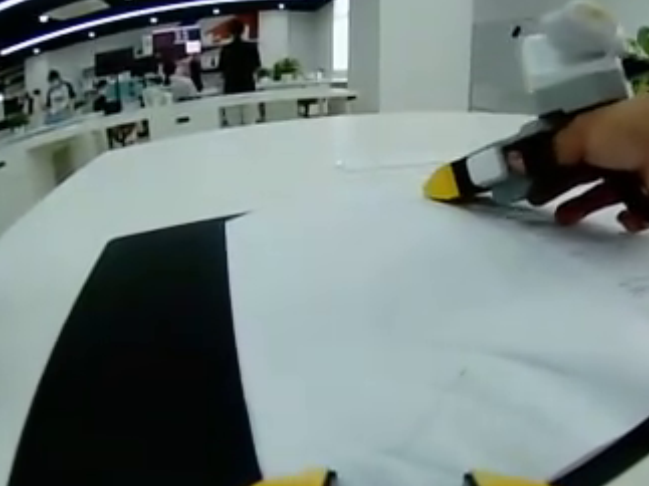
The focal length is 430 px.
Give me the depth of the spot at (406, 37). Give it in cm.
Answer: 261.6 cm.
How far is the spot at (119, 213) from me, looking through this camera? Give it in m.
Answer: 0.419 m.
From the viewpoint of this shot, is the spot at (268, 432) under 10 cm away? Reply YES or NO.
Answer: NO.
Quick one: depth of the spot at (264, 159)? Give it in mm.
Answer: 587 mm.
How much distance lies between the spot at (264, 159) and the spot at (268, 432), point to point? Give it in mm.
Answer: 489 mm.
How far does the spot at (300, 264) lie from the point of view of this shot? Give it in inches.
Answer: 10.3 in.
